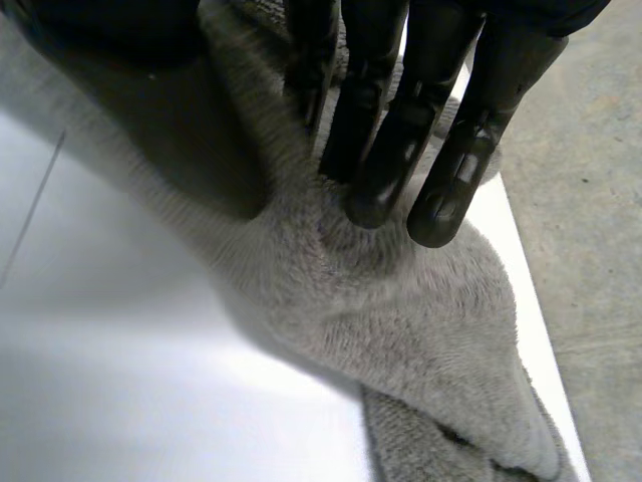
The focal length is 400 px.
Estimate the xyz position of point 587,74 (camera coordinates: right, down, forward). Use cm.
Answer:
(40.0, -24.2, 58.1)

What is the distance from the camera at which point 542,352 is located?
46.3 cm

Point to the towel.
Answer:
(401, 312)

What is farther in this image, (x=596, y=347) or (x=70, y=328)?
(x=596, y=347)

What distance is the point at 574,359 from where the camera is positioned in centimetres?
47.1

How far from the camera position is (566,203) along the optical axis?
1.770 feet

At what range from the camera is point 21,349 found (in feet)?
0.47

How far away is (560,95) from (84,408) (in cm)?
70.3

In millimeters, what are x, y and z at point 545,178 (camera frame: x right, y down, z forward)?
(332, -87, 572)

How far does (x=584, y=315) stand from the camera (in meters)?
0.48

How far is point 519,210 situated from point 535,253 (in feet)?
0.24

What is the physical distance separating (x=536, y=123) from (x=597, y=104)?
0.263ft

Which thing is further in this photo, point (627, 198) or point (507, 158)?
point (507, 158)

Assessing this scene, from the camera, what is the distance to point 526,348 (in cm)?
43.7

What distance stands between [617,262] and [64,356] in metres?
0.56

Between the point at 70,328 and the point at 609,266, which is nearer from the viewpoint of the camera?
the point at 70,328

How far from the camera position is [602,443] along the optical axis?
42.7 centimetres

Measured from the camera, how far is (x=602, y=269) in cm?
48.3
